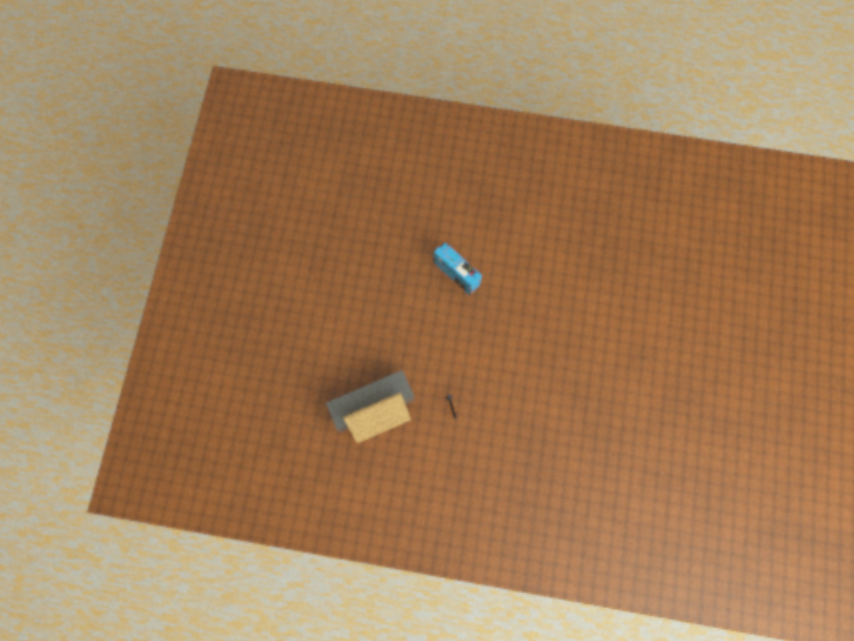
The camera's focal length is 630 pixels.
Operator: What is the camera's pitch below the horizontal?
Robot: 74°
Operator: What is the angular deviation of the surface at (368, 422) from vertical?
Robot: 25°
